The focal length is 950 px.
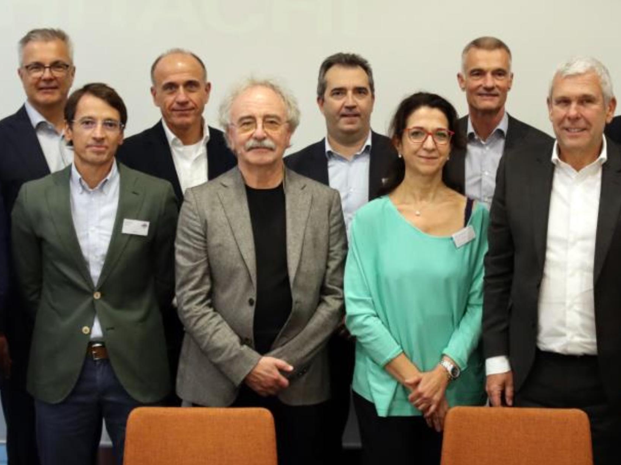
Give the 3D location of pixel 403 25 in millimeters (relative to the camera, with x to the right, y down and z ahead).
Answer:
(422, -935, 4291)

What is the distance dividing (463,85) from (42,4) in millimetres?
2064

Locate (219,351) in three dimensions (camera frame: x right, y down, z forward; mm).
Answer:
(-265, 349, 2823)

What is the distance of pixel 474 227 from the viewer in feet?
9.31

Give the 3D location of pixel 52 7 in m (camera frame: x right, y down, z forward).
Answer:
(-1.17, -1.03, 4.43)

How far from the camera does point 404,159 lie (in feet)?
9.54

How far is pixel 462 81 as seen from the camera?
3541mm

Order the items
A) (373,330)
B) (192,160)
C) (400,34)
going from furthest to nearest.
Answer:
1. (400,34)
2. (192,160)
3. (373,330)

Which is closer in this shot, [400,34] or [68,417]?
[68,417]

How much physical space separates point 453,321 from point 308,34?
201 centimetres

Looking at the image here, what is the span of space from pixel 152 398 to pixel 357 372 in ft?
2.17

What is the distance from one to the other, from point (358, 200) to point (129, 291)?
86 cm

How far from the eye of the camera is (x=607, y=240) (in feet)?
8.48

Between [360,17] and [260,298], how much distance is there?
190cm

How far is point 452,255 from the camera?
2771 millimetres

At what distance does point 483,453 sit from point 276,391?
2.54ft

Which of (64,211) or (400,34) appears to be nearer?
(64,211)

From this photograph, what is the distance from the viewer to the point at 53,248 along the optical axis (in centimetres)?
298

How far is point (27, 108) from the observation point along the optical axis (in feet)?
12.0

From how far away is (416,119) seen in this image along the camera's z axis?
2830mm

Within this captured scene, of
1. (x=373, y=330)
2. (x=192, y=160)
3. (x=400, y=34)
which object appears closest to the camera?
(x=373, y=330)

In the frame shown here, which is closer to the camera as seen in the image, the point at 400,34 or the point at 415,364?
the point at 415,364

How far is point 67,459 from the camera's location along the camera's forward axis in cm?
301
